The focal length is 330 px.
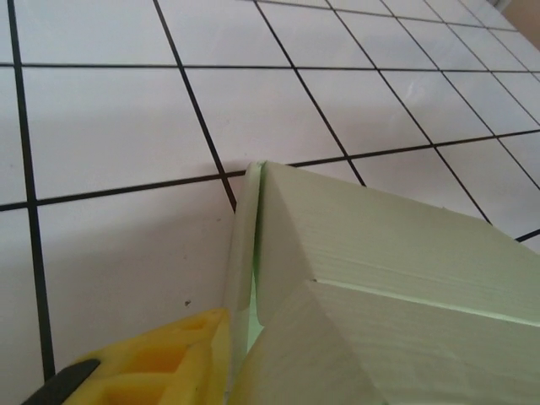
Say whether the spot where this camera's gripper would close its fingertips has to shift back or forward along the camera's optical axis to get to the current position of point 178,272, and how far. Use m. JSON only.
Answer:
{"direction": "forward", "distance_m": 0.073}

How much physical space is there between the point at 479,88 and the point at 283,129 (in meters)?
0.29

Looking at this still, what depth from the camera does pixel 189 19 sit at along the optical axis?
27.9cm

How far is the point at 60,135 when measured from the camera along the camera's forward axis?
18.5 cm

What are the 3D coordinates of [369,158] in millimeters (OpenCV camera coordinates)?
(79, -36, 259)

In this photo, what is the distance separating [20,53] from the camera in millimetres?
206

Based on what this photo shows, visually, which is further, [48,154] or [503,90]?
[503,90]

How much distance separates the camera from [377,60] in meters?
0.35

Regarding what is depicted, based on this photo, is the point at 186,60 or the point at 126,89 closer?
the point at 126,89

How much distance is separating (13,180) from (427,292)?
18.9 cm

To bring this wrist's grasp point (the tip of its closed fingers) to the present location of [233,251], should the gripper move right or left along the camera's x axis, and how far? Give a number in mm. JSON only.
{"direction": "left", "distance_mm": 19}

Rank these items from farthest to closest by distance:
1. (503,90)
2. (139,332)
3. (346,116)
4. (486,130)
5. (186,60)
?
1. (503,90)
2. (486,130)
3. (346,116)
4. (186,60)
5. (139,332)

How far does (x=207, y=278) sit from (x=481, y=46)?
0.51 meters

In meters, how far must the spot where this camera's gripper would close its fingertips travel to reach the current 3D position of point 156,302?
0.08

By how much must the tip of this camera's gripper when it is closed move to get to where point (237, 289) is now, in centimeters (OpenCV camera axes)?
(-1.5, 0.4, 5.6)

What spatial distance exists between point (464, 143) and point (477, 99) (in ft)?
0.32

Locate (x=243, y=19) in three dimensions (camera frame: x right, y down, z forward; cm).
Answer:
(-2.3, -17.0, 30.5)

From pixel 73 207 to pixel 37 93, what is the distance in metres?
0.08

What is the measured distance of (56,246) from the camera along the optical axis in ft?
0.51

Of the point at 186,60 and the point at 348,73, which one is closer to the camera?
the point at 186,60

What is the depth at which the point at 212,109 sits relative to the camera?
0.23 meters

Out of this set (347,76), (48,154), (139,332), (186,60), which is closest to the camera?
(139,332)

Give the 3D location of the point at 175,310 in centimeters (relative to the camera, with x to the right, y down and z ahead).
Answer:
(-4.4, 5.0, 15.6)

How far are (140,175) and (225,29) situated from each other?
0.565 ft

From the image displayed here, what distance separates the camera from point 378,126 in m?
0.28

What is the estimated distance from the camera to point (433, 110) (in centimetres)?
32.9

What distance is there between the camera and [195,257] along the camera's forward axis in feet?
0.57
